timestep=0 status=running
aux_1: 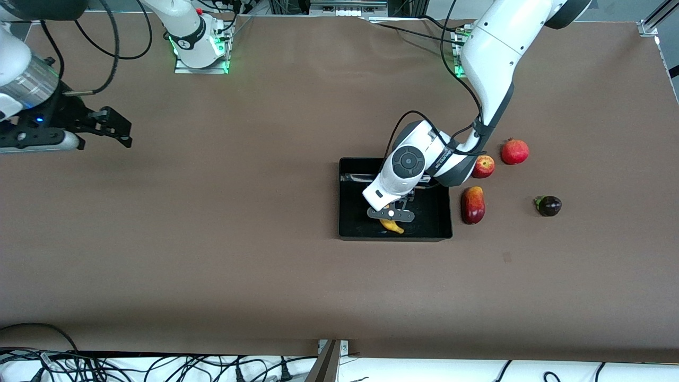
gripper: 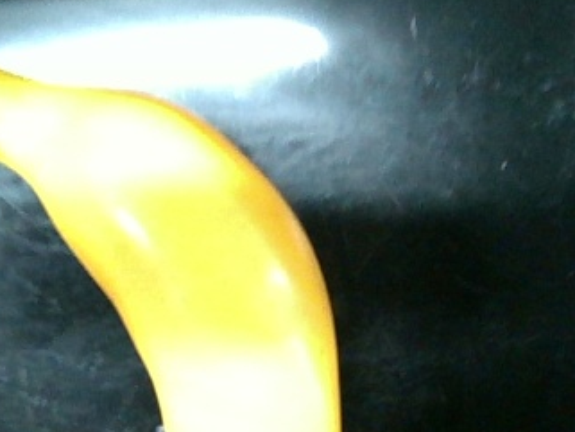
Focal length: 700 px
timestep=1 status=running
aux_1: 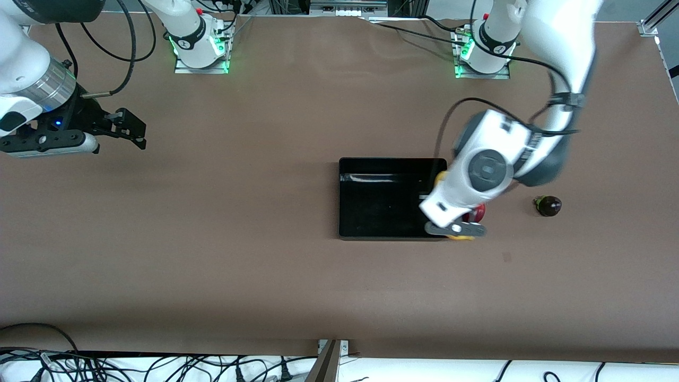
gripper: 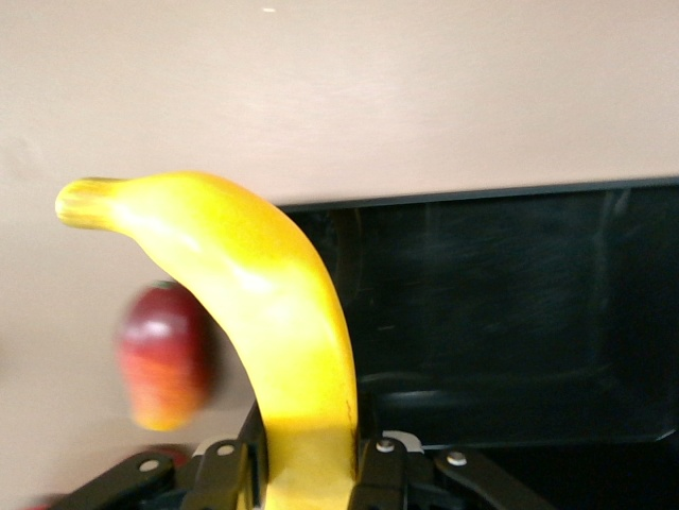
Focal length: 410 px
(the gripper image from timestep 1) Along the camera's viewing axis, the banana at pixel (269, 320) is 11.0 cm out.
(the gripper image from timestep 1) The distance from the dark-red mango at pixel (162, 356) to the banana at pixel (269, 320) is 21.0 cm.
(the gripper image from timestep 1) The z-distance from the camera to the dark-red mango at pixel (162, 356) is 28.4 cm.
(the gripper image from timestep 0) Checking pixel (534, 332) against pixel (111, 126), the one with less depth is pixel (111, 126).
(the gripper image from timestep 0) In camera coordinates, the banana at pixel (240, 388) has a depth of 12.4 cm.
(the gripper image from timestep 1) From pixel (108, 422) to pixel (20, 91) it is 27.6 cm.
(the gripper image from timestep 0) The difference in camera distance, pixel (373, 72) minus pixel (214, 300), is 2.8 cm.
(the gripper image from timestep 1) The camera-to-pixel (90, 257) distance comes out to 32.4 cm.
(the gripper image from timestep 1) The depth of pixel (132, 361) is 28.8 cm.
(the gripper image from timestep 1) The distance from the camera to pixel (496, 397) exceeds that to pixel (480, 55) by 6.4 cm.
